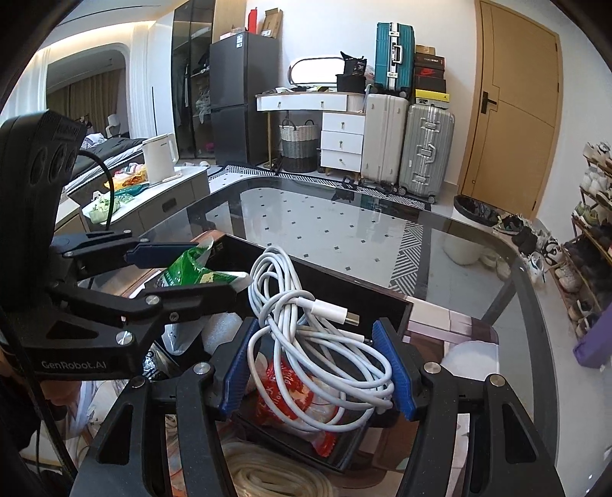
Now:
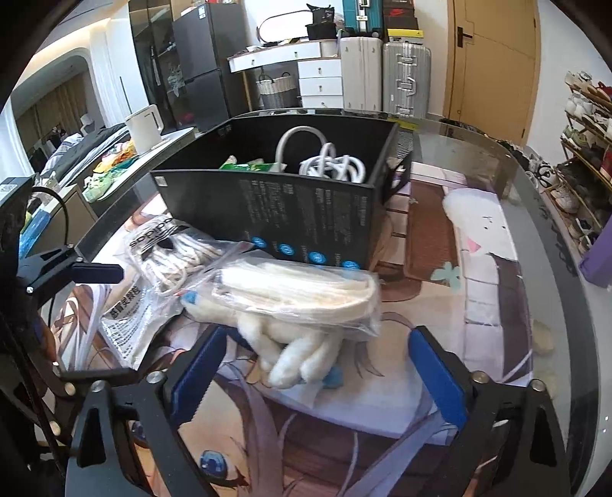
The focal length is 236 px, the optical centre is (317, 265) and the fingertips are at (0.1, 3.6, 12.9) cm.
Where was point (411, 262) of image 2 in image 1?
[383, 451]
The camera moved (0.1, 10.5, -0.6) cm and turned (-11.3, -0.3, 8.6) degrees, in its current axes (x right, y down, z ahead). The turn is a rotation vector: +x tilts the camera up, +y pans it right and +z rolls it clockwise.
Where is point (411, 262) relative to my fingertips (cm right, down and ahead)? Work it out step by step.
In image 1: (383, 451)
Lens distortion: too large to triangulate
Depth ≈ 16.0 cm
Right of the camera ≈ 6.8 cm
Down from the camera ≈ -0.2 cm
From the fingertips = (right, down, depth) - fingertips = (6.8, -0.2, 16.0) - (0.1, 3.6, 12.9) = (6.7, -3.8, 3.1) cm
Between the fingers? no
